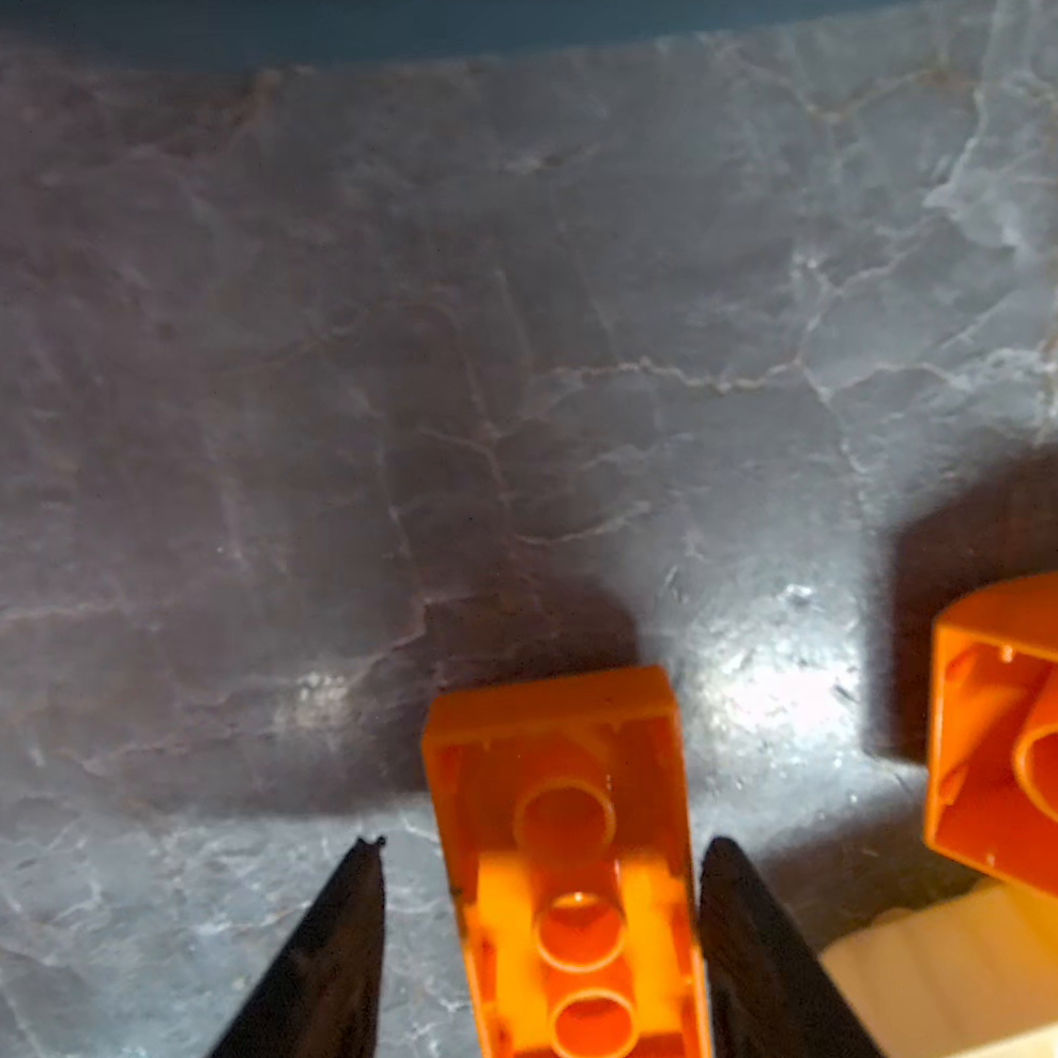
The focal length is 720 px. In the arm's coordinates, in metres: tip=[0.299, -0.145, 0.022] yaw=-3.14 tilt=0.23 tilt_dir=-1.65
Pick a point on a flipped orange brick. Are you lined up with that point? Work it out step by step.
Flipped orange brick: at (575, 899)
Spot straight below the gripper: (542, 877)
Offset right in the picture ≈ 0.003 m
Offset up in the picture ≈ 0.003 m
Picture right, in the arm's axes = (cos(yaw), sin(yaw)) = (cos(-3.14), sin(-3.14)) = (-1.000, -0.002)
Picture up, in the arm's axes = (-sin(yaw), cos(yaw)) = (0.002, -1.000)
Move = offset right * picture right + offset up * picture up = 0.003 * (-1.000, -0.002) + 0.003 * (0.002, -1.000) = (-0.003, -0.003) m
Goal = tip + move = (0.299, -0.145) + (-0.003, -0.003) = (0.296, -0.148) m
Distance to move = sqrt((-0.003)^2 + (-0.003)^2) = 0.004 m
Lined up (within 0.02 m)? 0.004 < 0.02, so yes
